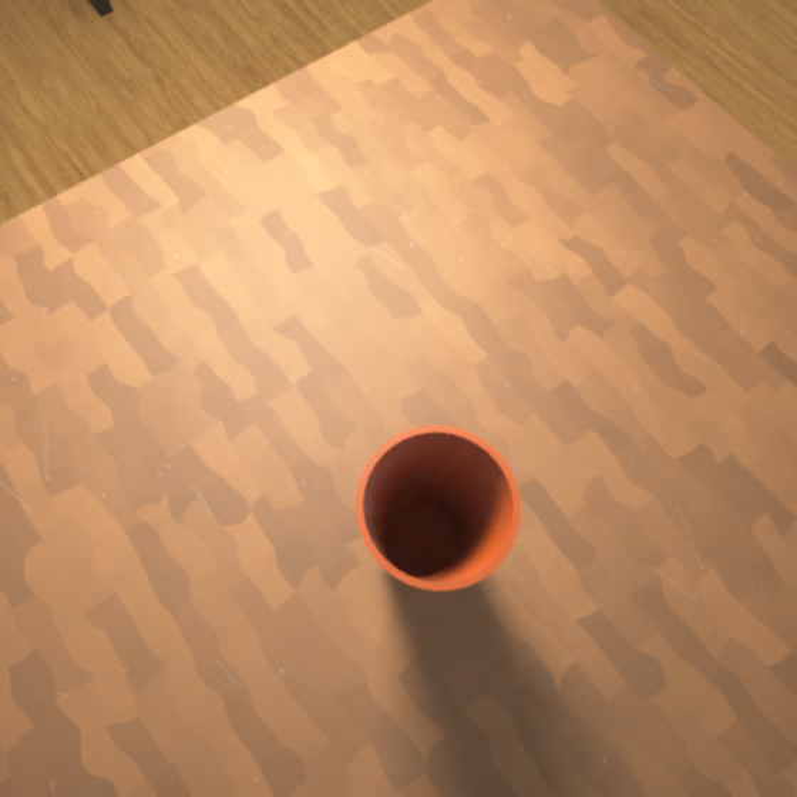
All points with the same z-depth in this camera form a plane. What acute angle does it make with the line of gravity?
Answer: 69 deg.
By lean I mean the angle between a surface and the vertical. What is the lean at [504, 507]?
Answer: 5 deg.
